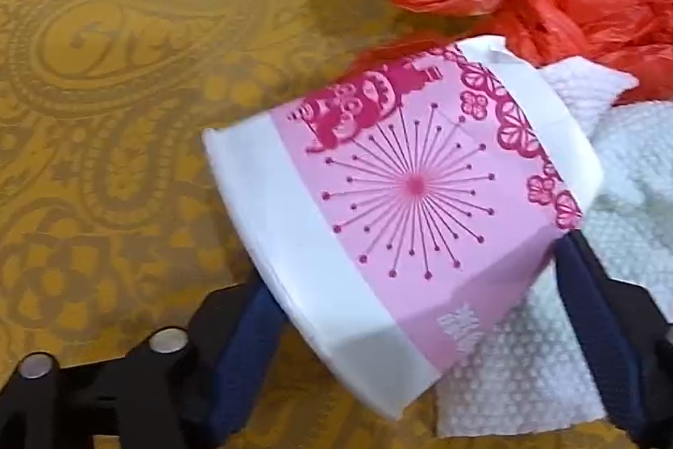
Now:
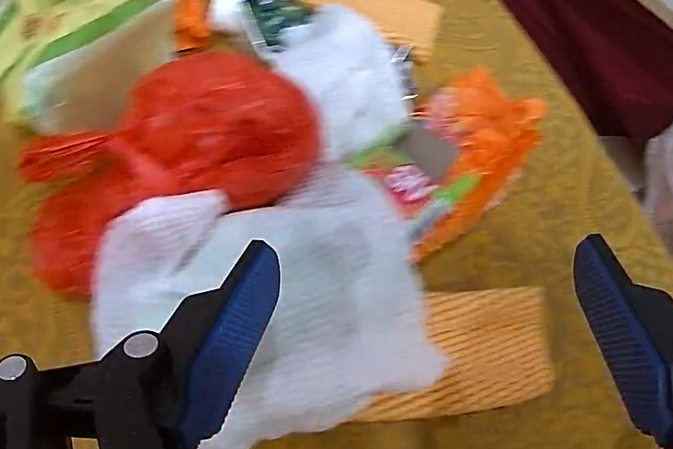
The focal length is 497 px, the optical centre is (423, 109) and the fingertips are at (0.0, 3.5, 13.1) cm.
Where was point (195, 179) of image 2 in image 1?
[609, 53]
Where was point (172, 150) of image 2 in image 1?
[600, 11]
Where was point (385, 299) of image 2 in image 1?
out of view
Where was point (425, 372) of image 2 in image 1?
out of view
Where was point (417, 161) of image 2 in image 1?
out of view
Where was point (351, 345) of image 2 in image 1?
out of view
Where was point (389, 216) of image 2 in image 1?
out of view
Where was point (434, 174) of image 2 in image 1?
out of view
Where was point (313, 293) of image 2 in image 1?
out of view
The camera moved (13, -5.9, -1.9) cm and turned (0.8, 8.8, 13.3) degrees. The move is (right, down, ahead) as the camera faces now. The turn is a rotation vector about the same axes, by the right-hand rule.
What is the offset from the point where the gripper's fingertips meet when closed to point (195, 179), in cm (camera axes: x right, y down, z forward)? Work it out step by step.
Match in image 1: (609, 53)
Lens distortion: too large to triangulate
Depth by eye ~ 19.3 cm
Right of the camera ~ -9.7 cm
Down from the camera ~ 3.0 cm
From the fingertips = (right, down, depth) - fingertips = (-9.7, 3.0, 19.3) - (0.0, 3.5, 13.1) = (-9.7, -0.5, 6.2) cm
Would closing now pinch that exact spot? no
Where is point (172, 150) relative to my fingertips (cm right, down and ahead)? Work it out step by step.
Match in image 1: (600, 11)
Lens distortion: too large to triangulate
Depth by eye ~ 18.7 cm
Right of the camera ~ -10.4 cm
Down from the camera ~ 1.7 cm
From the fingertips = (right, down, depth) - fingertips = (-10.4, 1.7, 18.7) - (0.0, 3.5, 13.1) = (-10.4, -1.8, 5.6) cm
Would closing now pinch that exact spot? no
